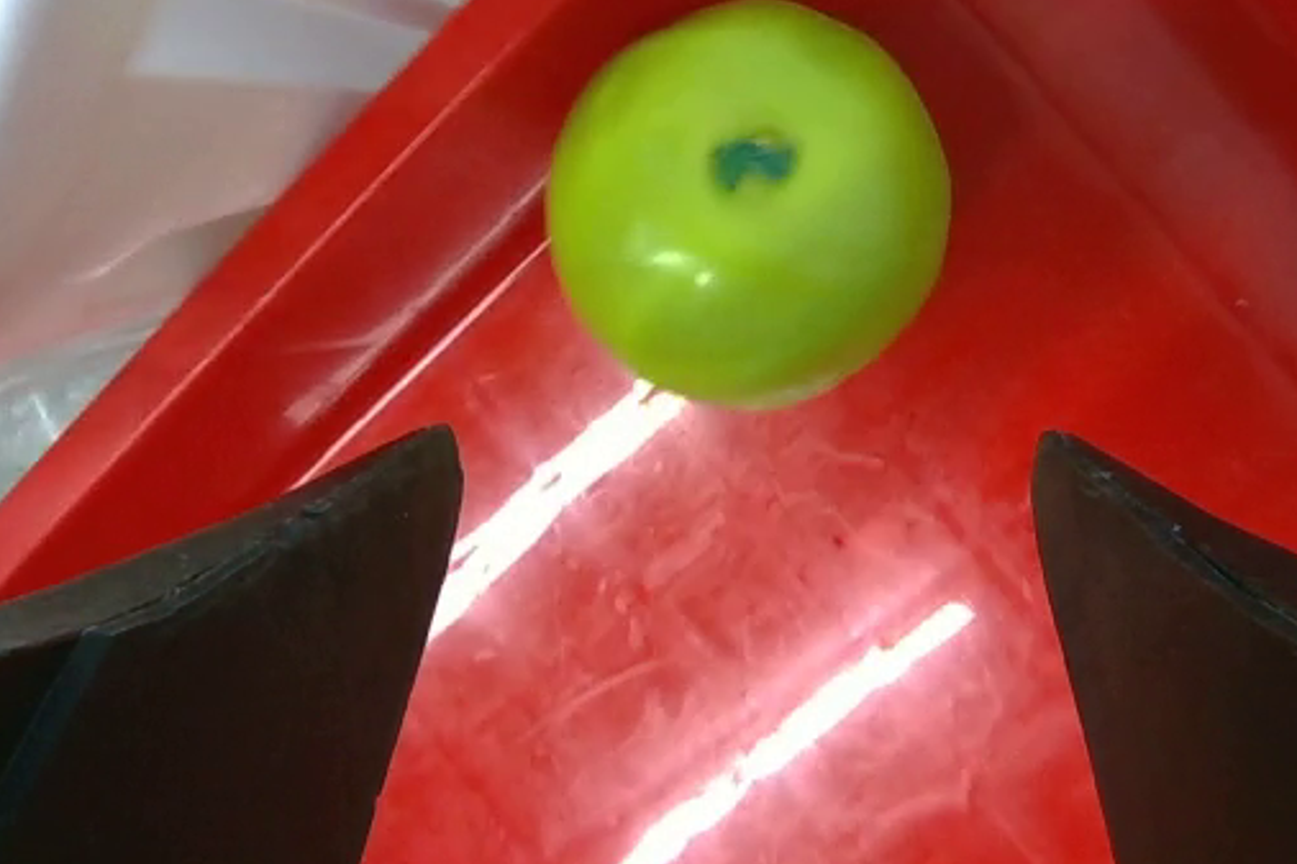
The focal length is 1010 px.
how wide the green apple is? Use a full sentence. Answer: To grasp the green apple, the gripper must open about 7.4 cm.
Identify whichever of the red tray and the green apple lies farther from the camera. Use a full sentence. Answer: In terms of distance to the camera, between the red tray and the green apple the larger belongs to the red tray.
